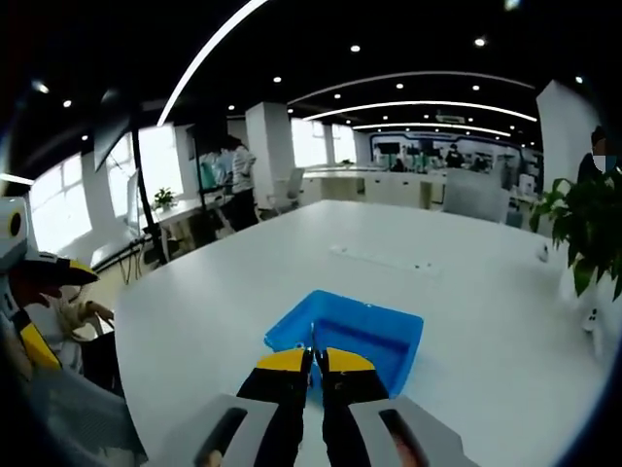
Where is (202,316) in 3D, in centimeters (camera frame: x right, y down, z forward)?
(-21.4, 13.3, 33.7)

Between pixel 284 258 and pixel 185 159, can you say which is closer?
pixel 284 258

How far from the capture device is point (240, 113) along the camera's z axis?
11.045 feet

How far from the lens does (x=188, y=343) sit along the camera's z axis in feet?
0.889

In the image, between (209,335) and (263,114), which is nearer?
(209,335)

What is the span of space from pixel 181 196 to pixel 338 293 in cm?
427.6

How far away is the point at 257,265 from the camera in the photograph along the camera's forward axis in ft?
1.702

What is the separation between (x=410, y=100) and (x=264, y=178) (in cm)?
316.4

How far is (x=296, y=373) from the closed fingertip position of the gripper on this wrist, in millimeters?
56

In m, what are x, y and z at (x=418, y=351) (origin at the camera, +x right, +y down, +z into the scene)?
(0.143, 0.144, 0.230)

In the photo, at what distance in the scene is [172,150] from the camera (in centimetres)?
305.3

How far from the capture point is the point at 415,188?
2.036 metres

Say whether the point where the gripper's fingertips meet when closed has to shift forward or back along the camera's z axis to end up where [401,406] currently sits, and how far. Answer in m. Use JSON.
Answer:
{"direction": "back", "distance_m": 0.078}

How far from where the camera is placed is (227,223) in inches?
80.69

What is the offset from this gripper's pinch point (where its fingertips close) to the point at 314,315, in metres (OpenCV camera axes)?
(-0.004, 0.041, 0.172)

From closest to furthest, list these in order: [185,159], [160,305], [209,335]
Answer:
[209,335], [160,305], [185,159]

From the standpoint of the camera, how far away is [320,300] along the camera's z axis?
300 millimetres

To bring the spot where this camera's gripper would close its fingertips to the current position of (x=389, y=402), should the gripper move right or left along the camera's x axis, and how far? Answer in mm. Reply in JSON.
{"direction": "right", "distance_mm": 21}

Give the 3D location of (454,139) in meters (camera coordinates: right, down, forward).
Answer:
(3.395, -2.602, 3.609)

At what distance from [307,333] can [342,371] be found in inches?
8.82

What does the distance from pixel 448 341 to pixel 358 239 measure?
41.5cm

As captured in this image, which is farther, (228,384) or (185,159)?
(185,159)

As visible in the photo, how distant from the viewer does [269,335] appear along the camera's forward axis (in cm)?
23.0

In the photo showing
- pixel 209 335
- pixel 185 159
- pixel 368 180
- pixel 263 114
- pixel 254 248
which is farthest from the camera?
pixel 185 159

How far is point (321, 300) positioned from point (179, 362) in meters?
0.252

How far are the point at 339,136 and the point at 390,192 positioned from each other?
344.1cm

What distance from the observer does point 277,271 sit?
1.570ft
